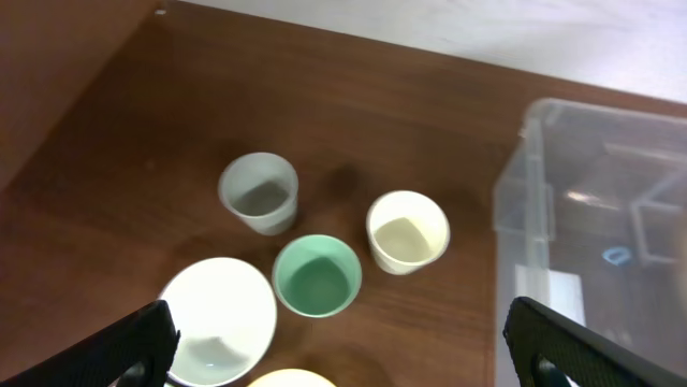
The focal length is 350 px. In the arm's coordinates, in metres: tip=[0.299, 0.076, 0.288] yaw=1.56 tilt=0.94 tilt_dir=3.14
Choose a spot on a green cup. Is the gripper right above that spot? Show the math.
Green cup: pixel (316, 272)
Going straight down, the gripper lands at: (343, 361)
Error right in the picture ≈ -0.032 m
Error up in the picture ≈ 0.091 m
Picture right, in the arm's axes = (cos(yaw), sin(yaw)) = (cos(1.56), sin(1.56)) = (0.011, 1.000)
Picture up, in the arm's axes = (-sin(yaw), cos(yaw)) = (-1.000, 0.011)
Move = error right × picture right + error up × picture up = -0.032 × (0.011, 1.000) + 0.091 × (-1.000, 0.011) = (-0.091, -0.031) m
New position = tip + move = (0.299, 0.076) + (-0.091, -0.031) = (0.208, 0.045) m
Distance to move = √((-0.091)² + (-0.031)²) = 0.096 m
Lined up (within 0.02 m)? 0.096 ≥ 0.02, so no
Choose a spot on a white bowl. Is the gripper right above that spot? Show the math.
White bowl: pixel (218, 295)
Going straight down, the gripper lands at: (343, 361)
Error right in the picture ≈ -0.139 m
Error up in the picture ≈ 0.064 m
Picture right, in the arm's axes = (cos(yaw), sin(yaw)) = (cos(1.56), sin(1.56)) = (0.011, 1.000)
Picture up, in the arm's axes = (-sin(yaw), cos(yaw)) = (-1.000, 0.011)
Move = error right × picture right + error up × picture up = -0.139 × (0.011, 1.000) + 0.064 × (-1.000, 0.011) = (-0.066, -0.138) m
New position = tip + move = (0.299, 0.076) + (-0.066, -0.138) = (0.233, -0.062) m
Distance to move = √((-0.066)² + (-0.138)²) = 0.153 m
Lined up (within 0.02 m)? 0.153 ≥ 0.02, so no
